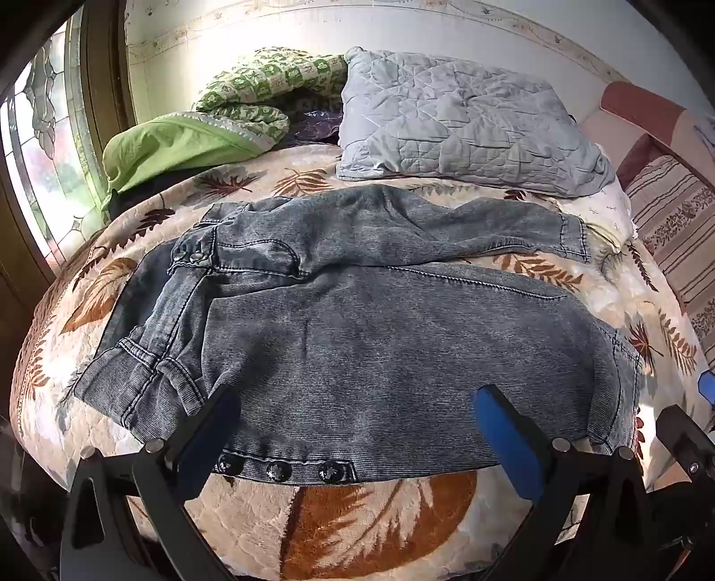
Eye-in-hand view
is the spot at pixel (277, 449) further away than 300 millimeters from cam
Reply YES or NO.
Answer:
NO
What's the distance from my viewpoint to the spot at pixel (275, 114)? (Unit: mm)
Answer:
489
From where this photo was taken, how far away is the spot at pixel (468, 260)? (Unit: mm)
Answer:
318
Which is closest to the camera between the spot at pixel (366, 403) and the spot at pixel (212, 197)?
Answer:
spot at pixel (366, 403)
